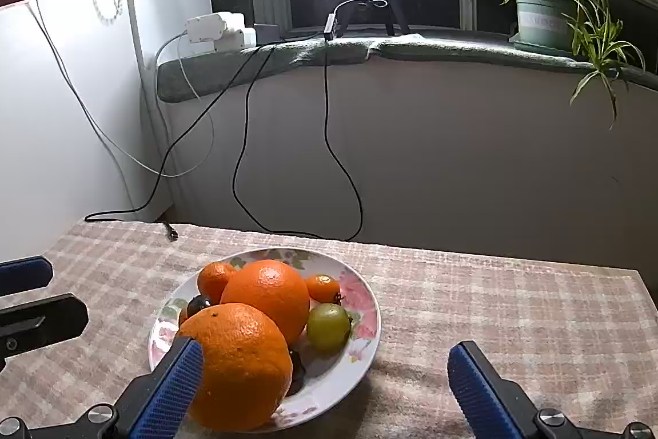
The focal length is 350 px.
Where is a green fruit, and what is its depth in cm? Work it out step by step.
Position in the image: (328, 329)
Endpoints: (328, 303), (328, 352)
Size in the image = 352 - 303 = 49 px
True size ≈ 3.6 cm
Depth = focal length * true size / size in the image = 350 * 3.6 / 49 = 25.7 cm
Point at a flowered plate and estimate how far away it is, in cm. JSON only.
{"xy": [331, 376], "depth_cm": 23.0}
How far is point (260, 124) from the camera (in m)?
0.598
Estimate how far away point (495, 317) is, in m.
0.276
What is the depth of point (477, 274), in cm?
32.3
